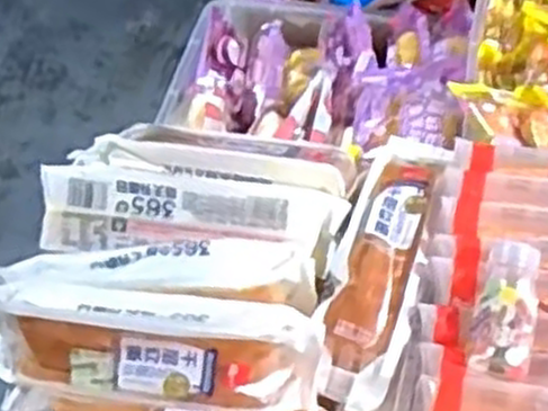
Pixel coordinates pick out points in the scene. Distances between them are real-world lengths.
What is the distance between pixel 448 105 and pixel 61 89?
140.4cm

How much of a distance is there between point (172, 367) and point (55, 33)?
1.67 metres

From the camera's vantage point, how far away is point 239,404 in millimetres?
586

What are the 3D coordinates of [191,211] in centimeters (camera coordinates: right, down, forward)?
(-6.3, 0.4, 68.3)

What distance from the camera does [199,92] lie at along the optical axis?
2.891 feet

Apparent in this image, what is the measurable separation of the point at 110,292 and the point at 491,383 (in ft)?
0.90

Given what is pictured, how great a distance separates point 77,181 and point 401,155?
0.26m

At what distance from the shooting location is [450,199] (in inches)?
25.25

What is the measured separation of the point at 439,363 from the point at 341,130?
33.4 centimetres

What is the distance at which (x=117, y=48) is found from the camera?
2.12 metres

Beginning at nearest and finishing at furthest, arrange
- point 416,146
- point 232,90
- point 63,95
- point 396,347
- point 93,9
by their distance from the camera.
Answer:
point 396,347 < point 416,146 < point 232,90 < point 63,95 < point 93,9

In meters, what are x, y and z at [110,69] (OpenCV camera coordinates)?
(-0.380, -0.317, 2.068)

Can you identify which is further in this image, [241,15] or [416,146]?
[241,15]

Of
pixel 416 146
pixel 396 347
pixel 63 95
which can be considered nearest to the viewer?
pixel 396 347

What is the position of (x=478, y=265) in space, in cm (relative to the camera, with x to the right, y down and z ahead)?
(14.1, 4.1, 60.7)

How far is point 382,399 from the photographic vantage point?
1.928 ft

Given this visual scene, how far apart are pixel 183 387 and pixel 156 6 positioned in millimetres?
1778

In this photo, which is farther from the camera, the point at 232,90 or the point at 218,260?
the point at 232,90

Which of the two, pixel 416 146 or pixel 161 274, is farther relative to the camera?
pixel 416 146

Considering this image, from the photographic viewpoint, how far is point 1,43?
208.0 cm

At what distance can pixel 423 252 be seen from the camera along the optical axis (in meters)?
0.64

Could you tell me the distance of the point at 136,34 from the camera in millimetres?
2153

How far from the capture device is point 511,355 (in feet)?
1.81
